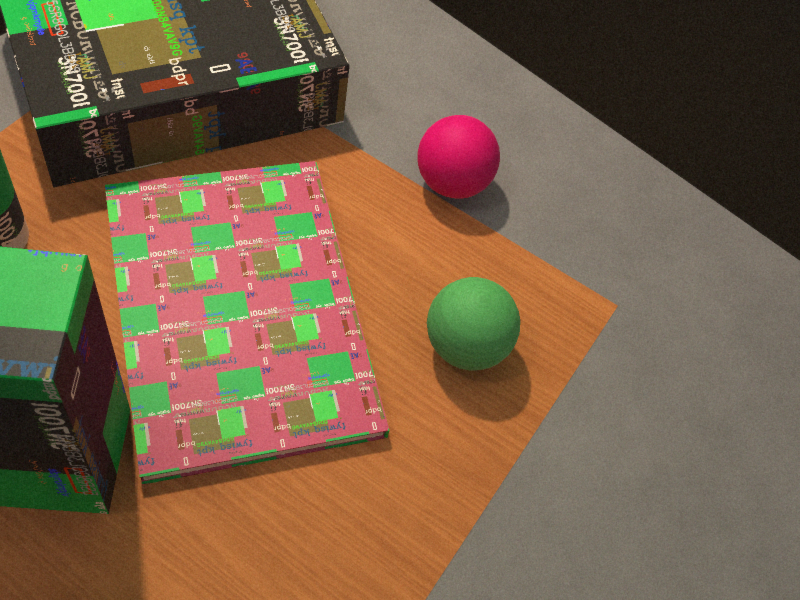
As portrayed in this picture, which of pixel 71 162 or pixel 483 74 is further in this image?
pixel 483 74

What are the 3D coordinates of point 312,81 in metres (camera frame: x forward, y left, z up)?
(0.618, 0.059, 0.148)

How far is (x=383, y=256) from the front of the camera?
60.7 centimetres

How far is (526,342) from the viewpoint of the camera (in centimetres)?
58.6

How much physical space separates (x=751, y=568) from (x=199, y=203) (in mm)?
405

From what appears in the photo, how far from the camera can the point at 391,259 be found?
1.991ft

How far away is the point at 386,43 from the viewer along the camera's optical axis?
0.719 m

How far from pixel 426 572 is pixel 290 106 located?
1.066 feet

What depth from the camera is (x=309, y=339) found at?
553 mm

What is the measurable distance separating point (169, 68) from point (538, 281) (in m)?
0.281

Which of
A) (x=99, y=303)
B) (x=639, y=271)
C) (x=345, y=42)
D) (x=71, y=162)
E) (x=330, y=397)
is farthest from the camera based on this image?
(x=345, y=42)

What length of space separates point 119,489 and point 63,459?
0.253 ft

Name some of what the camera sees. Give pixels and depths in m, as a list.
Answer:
- ball (458,156): 0.597 m

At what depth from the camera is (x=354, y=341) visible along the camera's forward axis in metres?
0.556

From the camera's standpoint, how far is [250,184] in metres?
0.611

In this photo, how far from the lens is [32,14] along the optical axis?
1.988 ft

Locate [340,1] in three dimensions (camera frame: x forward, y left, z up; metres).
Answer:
(0.738, 0.048, 0.242)

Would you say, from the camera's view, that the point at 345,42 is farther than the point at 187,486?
Yes
